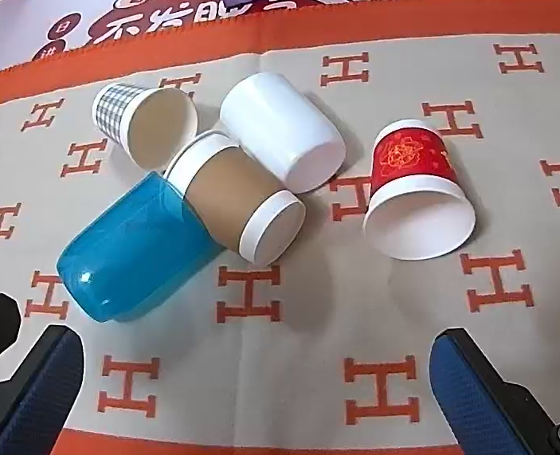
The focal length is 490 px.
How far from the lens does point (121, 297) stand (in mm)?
330

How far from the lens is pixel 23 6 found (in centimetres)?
74.0

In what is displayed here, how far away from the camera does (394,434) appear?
0.278m

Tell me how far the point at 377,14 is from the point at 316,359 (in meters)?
0.383

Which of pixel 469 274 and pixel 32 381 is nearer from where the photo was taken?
pixel 32 381

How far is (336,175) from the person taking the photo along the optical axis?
39.3 centimetres

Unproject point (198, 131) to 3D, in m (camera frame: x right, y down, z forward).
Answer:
(-0.076, -0.090, 0.453)

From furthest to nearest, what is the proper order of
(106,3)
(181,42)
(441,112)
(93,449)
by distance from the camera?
(106,3) → (181,42) → (441,112) → (93,449)

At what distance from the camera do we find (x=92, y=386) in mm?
333

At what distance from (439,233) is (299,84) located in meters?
0.216

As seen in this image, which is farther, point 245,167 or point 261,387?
point 245,167

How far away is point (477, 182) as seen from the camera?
36.3 centimetres

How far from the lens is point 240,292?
35.3 cm

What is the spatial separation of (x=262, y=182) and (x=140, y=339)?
147mm

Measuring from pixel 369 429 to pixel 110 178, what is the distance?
319 millimetres

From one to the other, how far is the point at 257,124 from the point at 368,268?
5.36 inches

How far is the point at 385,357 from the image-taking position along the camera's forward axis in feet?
1.008

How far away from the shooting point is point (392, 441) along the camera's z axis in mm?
277

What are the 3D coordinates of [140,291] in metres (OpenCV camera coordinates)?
(-0.098, 0.046, 0.336)

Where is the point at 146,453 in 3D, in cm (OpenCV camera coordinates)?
(-8.8, 15.4, 29.9)

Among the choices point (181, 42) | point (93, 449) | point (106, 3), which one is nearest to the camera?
point (93, 449)

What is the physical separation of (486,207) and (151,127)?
0.281m

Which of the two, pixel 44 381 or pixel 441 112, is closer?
pixel 44 381
